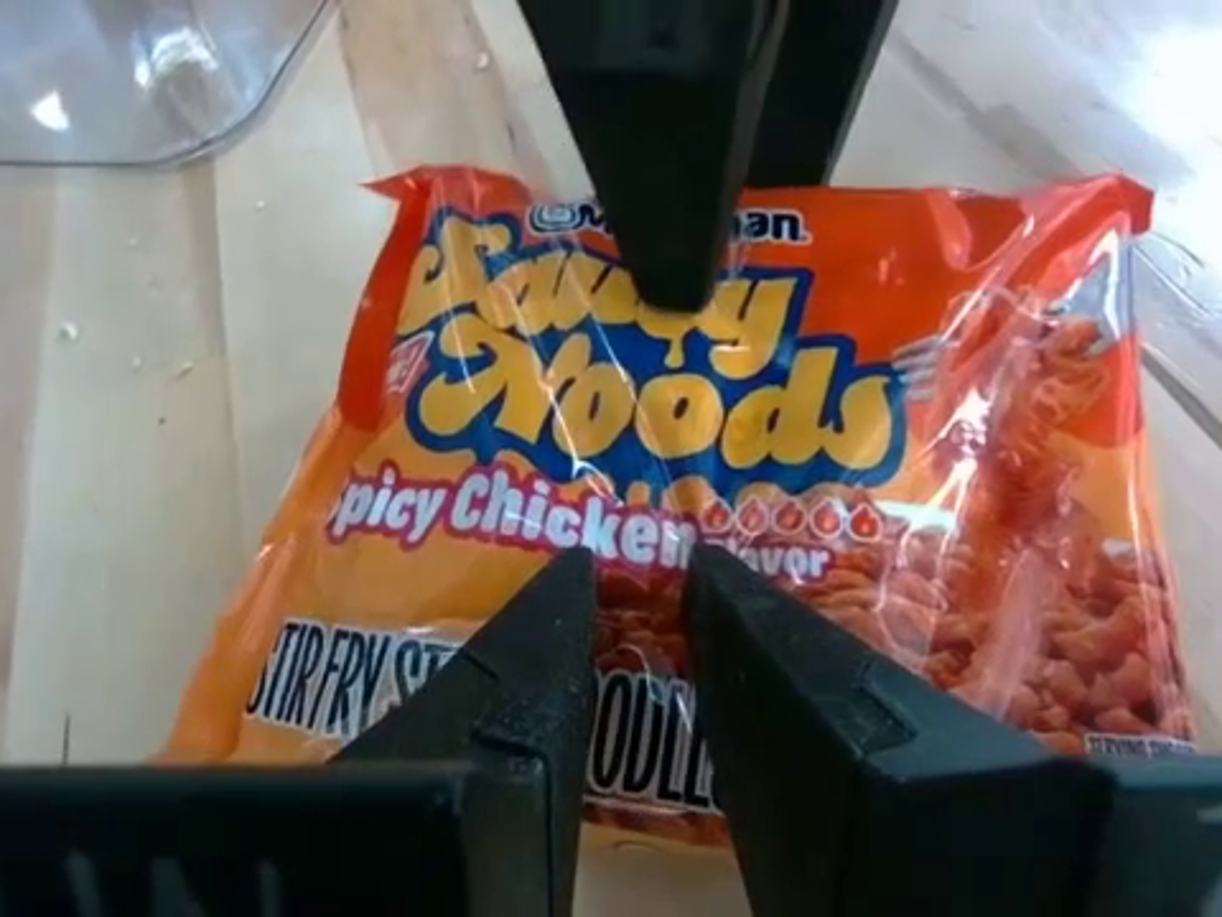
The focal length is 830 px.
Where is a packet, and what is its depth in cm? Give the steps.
Position in the image: (866, 424)
Endpoints: (284, 503), (1152, 513)
Span in pixels = sqrt((1152 - 284)^2 + (513 - 503)^2) = 868 px
Physical span ≈ 11.6 cm
Distance from the camera = focal length * physical span / span in pixels = 830 * 11.6 / 868 = 11.1 cm
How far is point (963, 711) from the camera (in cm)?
6.6
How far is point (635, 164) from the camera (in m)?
0.103
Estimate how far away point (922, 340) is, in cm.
11.0
